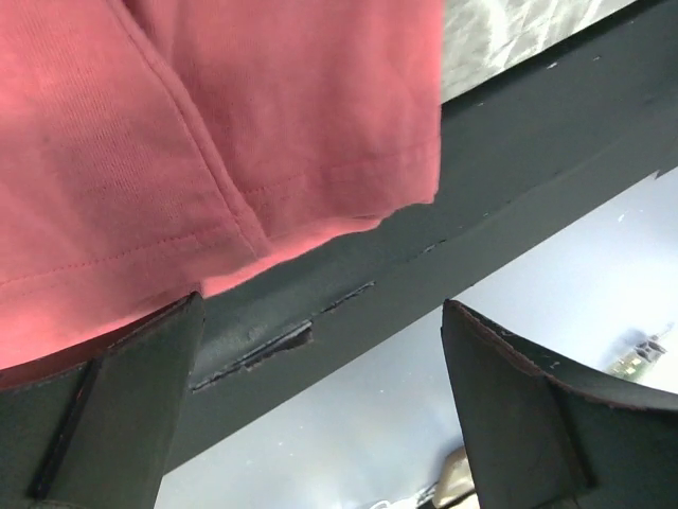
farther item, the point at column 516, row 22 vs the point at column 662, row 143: point at column 662, row 143
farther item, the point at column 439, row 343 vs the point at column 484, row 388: point at column 439, row 343
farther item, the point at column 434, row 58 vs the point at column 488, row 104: point at column 488, row 104
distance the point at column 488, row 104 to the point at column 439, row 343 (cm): 16
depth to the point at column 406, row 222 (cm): 19
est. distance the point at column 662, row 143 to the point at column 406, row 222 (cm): 19
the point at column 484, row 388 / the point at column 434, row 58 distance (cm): 11
